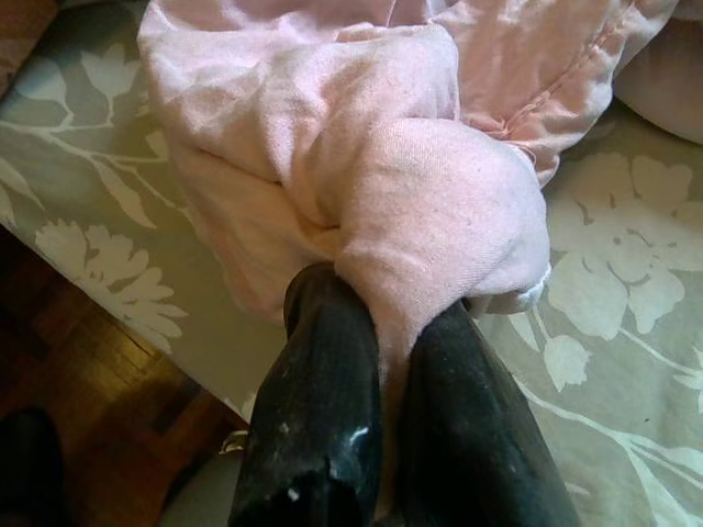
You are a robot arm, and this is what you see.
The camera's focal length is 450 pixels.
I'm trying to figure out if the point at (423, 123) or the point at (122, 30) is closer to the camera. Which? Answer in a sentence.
Between the point at (122, 30) and the point at (423, 123), the nearer to the camera turns out to be the point at (423, 123).
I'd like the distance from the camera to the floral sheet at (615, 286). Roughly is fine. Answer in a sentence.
The distance between the lens and the floral sheet at (615, 286) is 10 inches.
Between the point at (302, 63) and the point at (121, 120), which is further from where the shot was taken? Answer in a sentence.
Of the two, the point at (121, 120) and the point at (302, 63), the farther is the point at (121, 120).
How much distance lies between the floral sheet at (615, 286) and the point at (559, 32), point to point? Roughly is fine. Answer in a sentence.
The real-world distance between the floral sheet at (615, 286) and the point at (559, 32) is approximately 6 inches.
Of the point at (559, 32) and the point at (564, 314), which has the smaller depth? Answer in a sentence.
In this photo, of the point at (559, 32) and the point at (564, 314), the one closer to the camera is the point at (559, 32).
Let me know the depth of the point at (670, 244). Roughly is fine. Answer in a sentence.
Seen from the camera, the point at (670, 244) lies at a depth of 10 inches.
